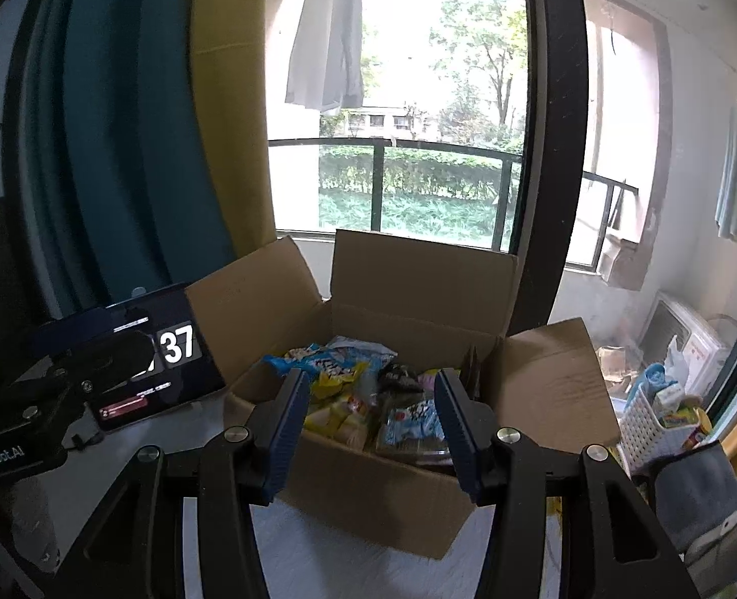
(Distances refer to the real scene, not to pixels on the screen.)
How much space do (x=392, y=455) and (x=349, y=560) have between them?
5.30 inches

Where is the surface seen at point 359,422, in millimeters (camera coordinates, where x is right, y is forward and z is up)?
(-10, 310, -128)

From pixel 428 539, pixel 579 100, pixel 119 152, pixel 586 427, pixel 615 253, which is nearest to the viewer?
pixel 586 427

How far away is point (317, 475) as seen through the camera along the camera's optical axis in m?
0.257

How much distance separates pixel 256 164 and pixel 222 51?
145 millimetres

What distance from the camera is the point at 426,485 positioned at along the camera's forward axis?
0.223 m

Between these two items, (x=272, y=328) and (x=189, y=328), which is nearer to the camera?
(x=272, y=328)

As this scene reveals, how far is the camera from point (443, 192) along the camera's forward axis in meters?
1.717

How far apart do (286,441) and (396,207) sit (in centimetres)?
183.4

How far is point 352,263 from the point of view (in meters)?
0.456

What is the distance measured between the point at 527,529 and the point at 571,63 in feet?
1.480

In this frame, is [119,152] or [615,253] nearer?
[119,152]

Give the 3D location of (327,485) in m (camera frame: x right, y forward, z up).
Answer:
(-0.039, 0.256, -0.175)

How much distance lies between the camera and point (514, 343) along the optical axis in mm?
370

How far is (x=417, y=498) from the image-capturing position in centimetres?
22.7

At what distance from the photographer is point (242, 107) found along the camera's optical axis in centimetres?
27.5

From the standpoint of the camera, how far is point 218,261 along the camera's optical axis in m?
0.388

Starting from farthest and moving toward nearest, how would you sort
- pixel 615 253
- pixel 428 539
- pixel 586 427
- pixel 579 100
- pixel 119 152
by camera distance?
pixel 615 253 → pixel 119 152 → pixel 579 100 → pixel 428 539 → pixel 586 427

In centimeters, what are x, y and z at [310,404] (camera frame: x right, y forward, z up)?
(-6.1, 31.2, -11.0)

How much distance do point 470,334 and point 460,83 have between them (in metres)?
1.637

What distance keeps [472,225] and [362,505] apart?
1770mm

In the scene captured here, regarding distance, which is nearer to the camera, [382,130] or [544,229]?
[544,229]

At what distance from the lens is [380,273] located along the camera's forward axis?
44.5 cm
